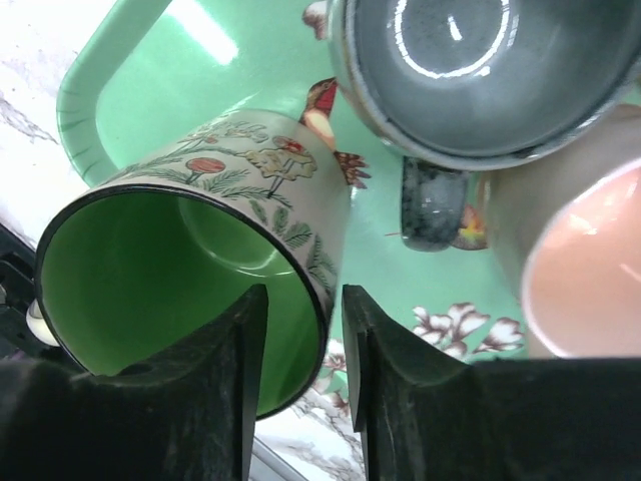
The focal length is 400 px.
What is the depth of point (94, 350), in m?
0.140
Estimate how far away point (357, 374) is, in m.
0.090
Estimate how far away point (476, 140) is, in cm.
14.0
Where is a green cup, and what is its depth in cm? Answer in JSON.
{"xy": [238, 205], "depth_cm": 11.0}
